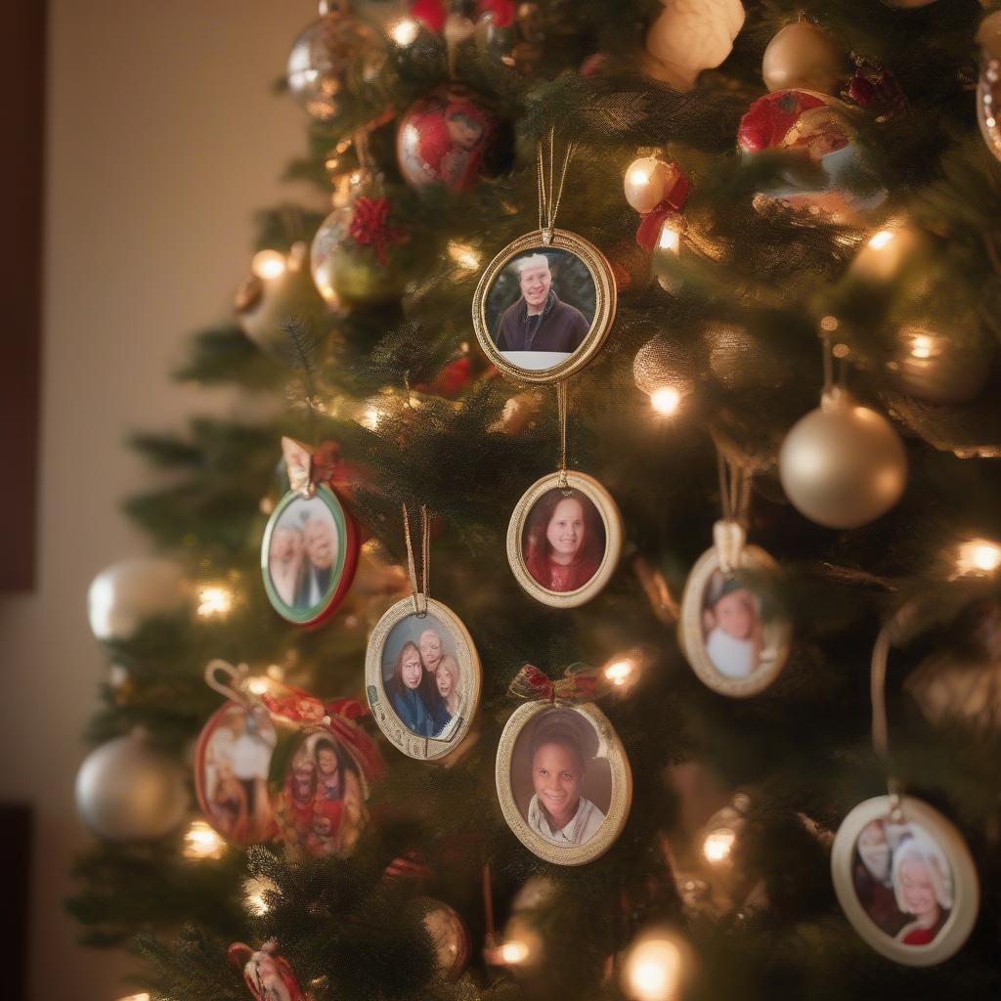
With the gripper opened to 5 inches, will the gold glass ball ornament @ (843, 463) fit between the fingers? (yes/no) yes
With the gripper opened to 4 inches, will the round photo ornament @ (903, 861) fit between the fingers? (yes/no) yes
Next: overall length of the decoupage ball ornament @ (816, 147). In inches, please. It measures roughly 3.1 inches.
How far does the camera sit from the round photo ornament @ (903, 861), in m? I'd say 0.801 meters.
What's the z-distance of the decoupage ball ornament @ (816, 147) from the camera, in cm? Around 83.0 centimeters.
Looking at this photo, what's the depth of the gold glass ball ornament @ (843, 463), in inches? The camera is 31.0 inches from the gold glass ball ornament @ (843, 463).
